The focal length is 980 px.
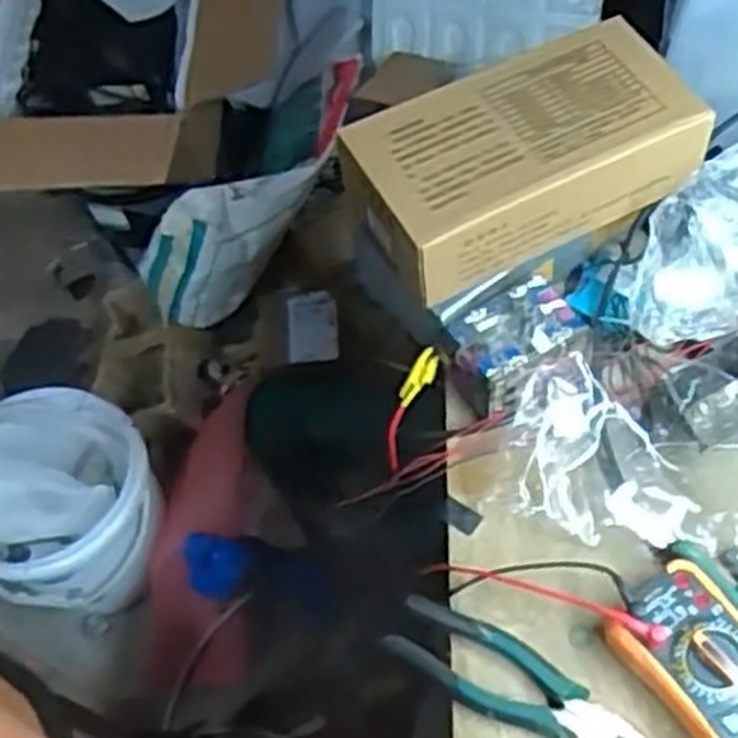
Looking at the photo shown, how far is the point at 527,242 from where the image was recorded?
2.400 feet

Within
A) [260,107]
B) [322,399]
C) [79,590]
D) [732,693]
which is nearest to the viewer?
[732,693]

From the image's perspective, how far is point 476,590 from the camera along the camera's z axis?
68.6cm

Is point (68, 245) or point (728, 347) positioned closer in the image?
point (728, 347)

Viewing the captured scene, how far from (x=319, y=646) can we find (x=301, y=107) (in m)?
0.832

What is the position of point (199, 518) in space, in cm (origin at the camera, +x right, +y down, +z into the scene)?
(-25.1, 22.5, 148.7)

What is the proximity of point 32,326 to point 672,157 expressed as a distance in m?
1.288

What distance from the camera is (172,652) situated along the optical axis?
4.689ft

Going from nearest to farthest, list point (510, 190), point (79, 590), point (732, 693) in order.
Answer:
point (732, 693) → point (510, 190) → point (79, 590)

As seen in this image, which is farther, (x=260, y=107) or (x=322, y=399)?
(x=260, y=107)

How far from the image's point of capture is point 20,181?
51.48 inches

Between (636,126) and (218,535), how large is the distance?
36.83 inches

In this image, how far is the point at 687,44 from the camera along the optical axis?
48.65 inches

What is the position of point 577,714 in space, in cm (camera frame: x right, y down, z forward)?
(13.9, 23.1, 63.2)

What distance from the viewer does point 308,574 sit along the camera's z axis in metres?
1.404

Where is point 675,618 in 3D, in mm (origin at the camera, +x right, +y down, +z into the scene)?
(205, 167, 632)

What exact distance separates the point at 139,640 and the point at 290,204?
666mm

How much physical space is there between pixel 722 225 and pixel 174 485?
103.2cm

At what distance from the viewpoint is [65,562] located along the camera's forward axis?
1268mm

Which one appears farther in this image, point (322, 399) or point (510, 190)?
point (322, 399)

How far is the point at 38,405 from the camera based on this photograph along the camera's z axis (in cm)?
137.2

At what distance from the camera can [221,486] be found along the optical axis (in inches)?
59.21

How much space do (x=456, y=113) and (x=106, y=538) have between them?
80.4cm
